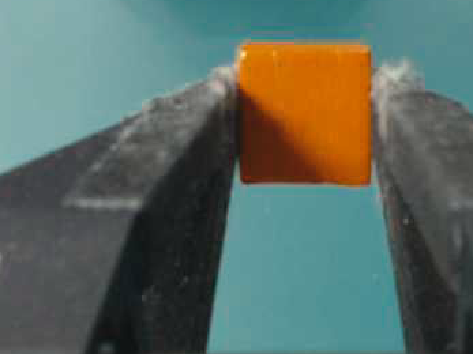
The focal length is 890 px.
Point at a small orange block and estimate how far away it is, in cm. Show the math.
Location: (303, 93)
Opposite edges: (303, 44), (303, 183)
Apparent size = 183 − 44 = 139 px
True size ≈ 2.5 cm
Depth = focal length × true size ÷ apparent size = 890 × 2.5 ÷ 139 = 16.0 cm
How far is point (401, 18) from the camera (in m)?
0.382
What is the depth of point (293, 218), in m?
0.343
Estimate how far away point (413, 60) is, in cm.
37.3
